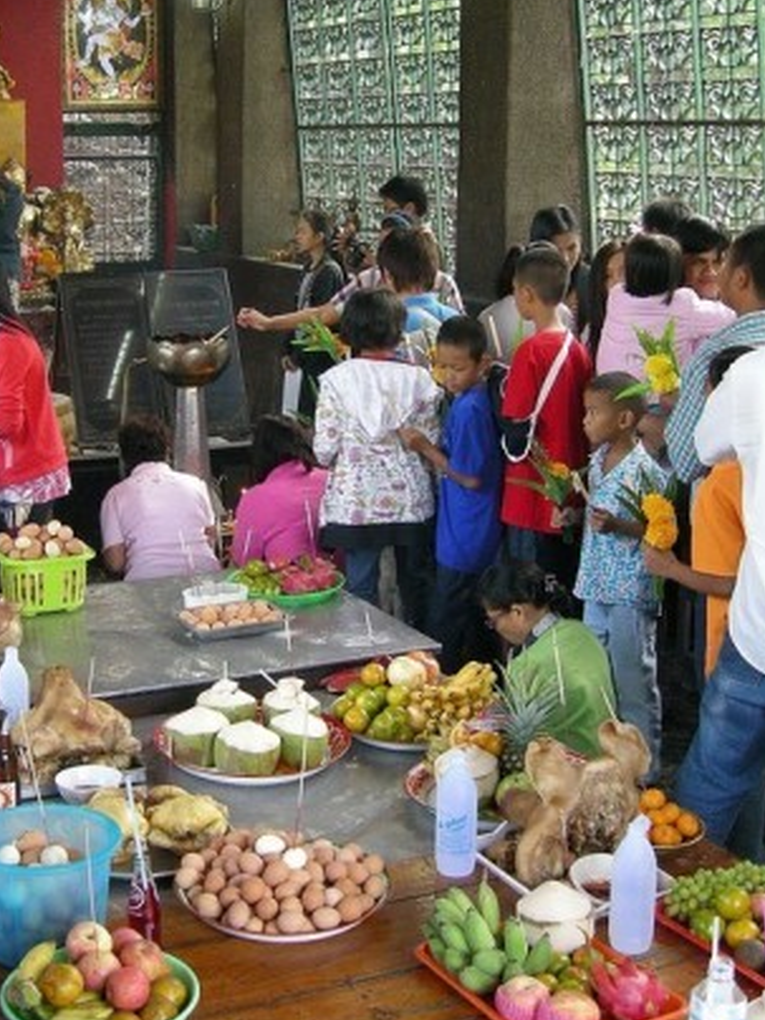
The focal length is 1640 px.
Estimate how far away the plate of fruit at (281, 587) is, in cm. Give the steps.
Edge pixels: (234, 581), (340, 573)
True span ≈ 27.9 cm
Span in pixels = √((340 − 234)² + (581 − 573)²) = 106 px
Depth = focal length × true span / span in pixels = 1640 × 27.9 / 106 = 431.7 cm
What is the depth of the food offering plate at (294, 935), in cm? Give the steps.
Edge pixels: (176, 900), (385, 901)
True span ≈ 32.3 cm
Span in pixels = √((385 − 176)² + (901 − 900)²) = 209 px
Depth = focal length × true span / span in pixels = 1640 × 32.3 / 209 = 253.5 cm
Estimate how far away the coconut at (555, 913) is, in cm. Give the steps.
Edge pixels: (516, 914), (594, 914)
True span ≈ 11.8 cm
Span in pixels = 594 − 516 = 78 px
Depth = focal length × true span / span in pixels = 1640 × 11.8 / 78 = 248.1 cm
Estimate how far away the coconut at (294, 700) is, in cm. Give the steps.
Edge pixels: (261, 705), (321, 706)
True span ≈ 12.1 cm
Span in pixels = √((321 − 261)² + (706 − 705)²) = 60 px
Depth = focal length × true span / span in pixels = 1640 × 12.1 / 60 = 330.7 cm
